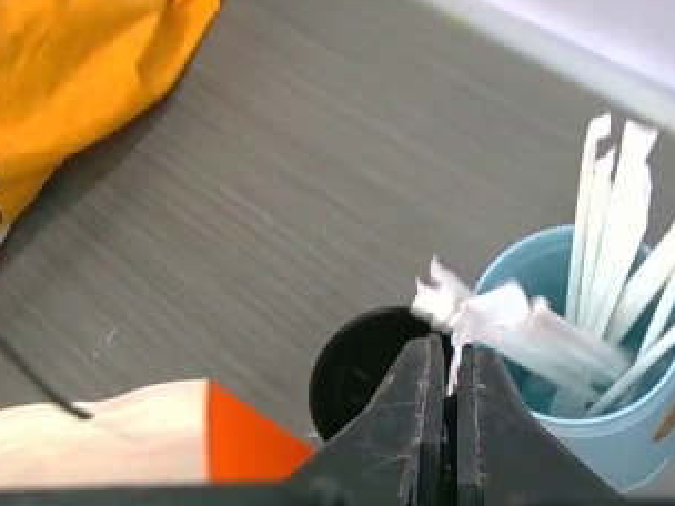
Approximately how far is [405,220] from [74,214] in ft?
0.94

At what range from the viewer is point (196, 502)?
0.116 feet

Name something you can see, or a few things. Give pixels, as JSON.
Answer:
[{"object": "straw", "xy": [480, 314]}]

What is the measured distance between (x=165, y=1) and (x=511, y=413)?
73.4cm

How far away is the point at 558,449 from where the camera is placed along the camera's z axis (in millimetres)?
91

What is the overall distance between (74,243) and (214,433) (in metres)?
0.46

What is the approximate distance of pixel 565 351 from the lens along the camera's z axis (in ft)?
1.36

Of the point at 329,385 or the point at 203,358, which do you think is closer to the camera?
the point at 329,385

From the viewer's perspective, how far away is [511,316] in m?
0.39

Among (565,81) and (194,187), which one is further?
(194,187)

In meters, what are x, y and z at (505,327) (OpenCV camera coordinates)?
(0.077, 0.034, 0.392)

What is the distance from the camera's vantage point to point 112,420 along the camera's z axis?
34.7 cm

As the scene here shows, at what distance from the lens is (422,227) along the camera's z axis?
0.64m

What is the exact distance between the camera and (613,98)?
642 mm

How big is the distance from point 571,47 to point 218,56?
1.020 ft

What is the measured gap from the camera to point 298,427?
0.60 metres

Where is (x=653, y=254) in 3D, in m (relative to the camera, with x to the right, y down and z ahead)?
(0.147, 0.001, 0.387)

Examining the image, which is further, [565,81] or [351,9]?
[351,9]
